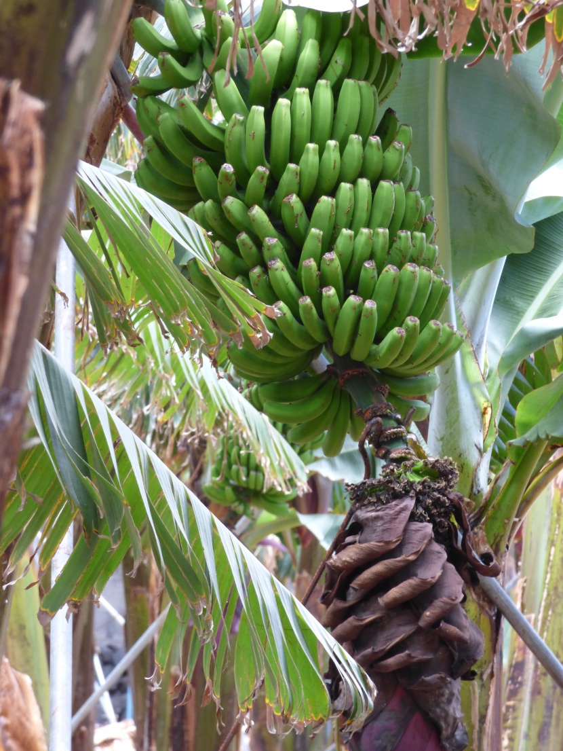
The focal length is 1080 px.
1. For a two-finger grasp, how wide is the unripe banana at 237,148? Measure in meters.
0.033
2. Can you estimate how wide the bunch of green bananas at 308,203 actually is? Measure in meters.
0.390
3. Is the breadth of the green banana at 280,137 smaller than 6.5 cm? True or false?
True.
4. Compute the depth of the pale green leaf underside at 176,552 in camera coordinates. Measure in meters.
1.515
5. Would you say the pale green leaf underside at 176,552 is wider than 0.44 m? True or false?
False.
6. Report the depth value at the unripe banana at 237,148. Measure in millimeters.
1685
